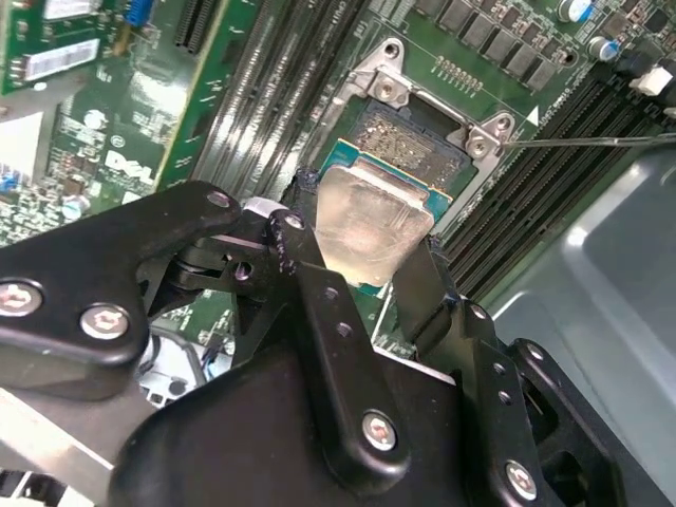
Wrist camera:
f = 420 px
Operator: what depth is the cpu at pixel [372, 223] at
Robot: about 0.145 m
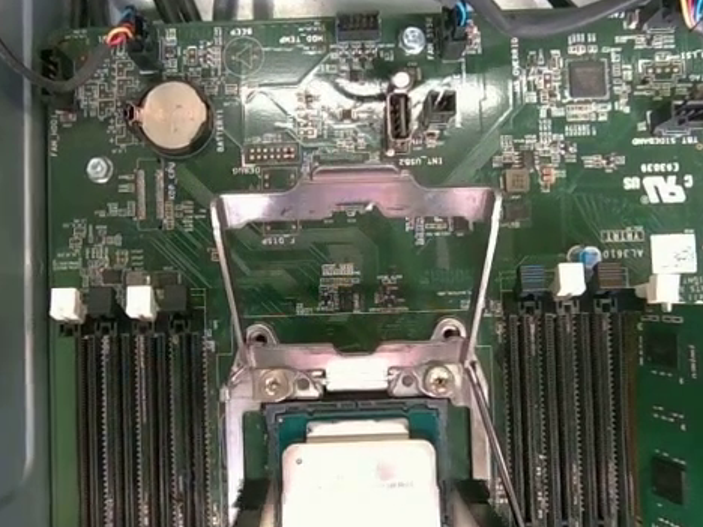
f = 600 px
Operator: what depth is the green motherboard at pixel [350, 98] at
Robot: about 0.178 m
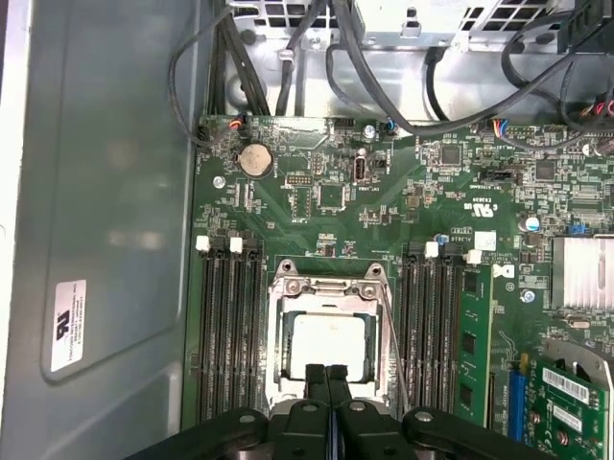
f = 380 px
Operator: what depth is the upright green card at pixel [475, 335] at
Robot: about 0.210 m
